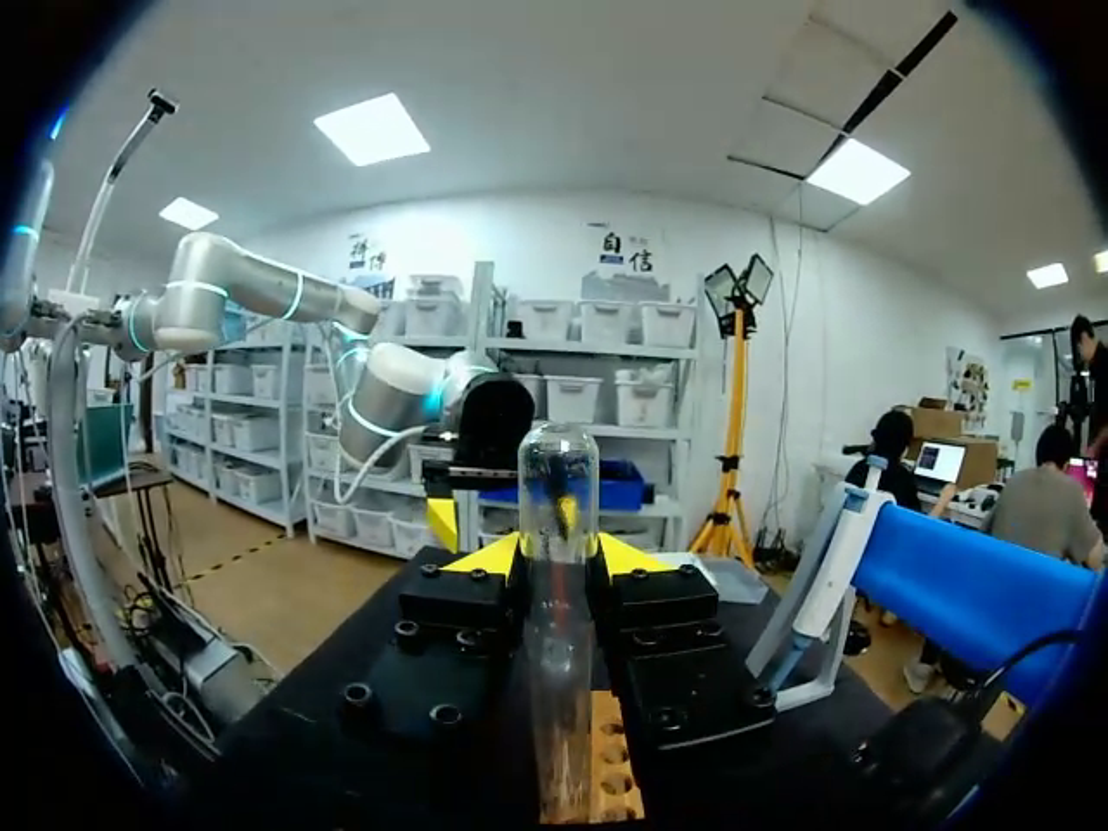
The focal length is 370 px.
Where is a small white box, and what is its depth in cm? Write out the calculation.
Location: (572, 397)
Edges: (548, 398), (596, 401)
Span in the image = √((596 - 548)² + (401 - 398)²) = 48 px
Physical span ≈ 24.7 cm
Distance = focal length · physical span / span in the image = 370 · 24.7 / 48 = 190.4 cm
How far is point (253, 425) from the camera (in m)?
2.080
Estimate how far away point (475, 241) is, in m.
2.412
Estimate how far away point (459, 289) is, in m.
2.103
